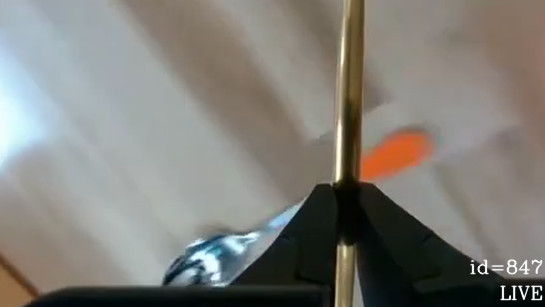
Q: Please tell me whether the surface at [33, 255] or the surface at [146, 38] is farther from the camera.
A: It's the surface at [33, 255].
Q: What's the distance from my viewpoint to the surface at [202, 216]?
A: Around 9.6 in.
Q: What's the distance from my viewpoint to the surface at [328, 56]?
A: I'd say 7.3 in.
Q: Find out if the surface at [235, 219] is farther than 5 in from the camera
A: Yes.
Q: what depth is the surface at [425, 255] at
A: That's 2.5 in.
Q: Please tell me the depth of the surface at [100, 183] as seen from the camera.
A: 10.0 in from the camera.
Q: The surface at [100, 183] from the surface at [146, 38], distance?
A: approx 3.9 in
